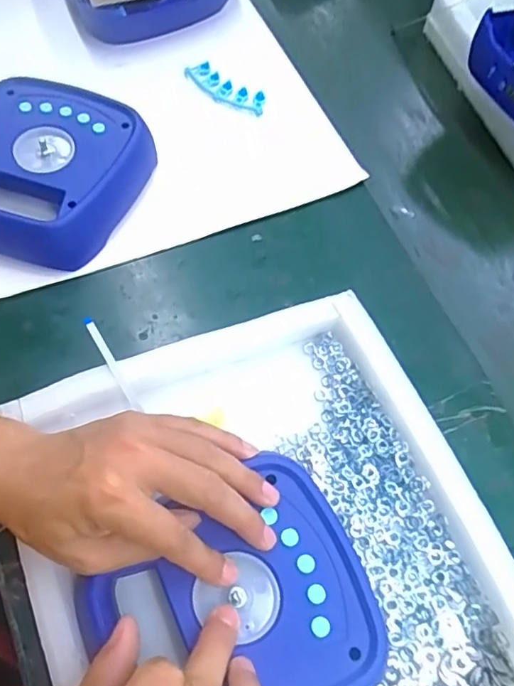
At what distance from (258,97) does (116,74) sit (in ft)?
0.67

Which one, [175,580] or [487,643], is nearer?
[175,580]

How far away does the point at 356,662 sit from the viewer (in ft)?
1.02

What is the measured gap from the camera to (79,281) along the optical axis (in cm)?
47.0

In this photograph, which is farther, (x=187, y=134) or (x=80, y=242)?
(x=187, y=134)

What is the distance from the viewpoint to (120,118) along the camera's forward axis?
0.50 metres

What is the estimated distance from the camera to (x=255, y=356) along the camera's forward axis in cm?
43.3

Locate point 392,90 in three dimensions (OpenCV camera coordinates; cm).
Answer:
(14.4, -27.3, 65.3)

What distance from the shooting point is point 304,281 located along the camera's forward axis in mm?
495

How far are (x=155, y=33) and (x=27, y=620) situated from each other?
60.7cm

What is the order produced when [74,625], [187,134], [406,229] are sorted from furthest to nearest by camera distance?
[187,134] > [406,229] > [74,625]

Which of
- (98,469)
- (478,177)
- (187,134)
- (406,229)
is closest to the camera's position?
(98,469)

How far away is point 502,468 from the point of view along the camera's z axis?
436 millimetres

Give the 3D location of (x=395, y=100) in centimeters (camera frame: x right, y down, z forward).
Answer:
(14.7, -26.0, 64.6)

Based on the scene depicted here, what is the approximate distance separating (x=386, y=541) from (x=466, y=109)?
0.48 metres

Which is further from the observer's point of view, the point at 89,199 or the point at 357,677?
the point at 89,199

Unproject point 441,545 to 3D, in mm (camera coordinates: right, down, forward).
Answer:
(125, 141, 378)

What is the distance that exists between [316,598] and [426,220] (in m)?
0.38

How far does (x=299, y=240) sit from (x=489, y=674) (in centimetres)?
35.9

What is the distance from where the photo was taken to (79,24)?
1.979 ft

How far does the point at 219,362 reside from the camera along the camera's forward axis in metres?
0.43

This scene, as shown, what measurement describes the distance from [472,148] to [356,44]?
18.1 cm

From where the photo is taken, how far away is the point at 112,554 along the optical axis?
29.8 cm
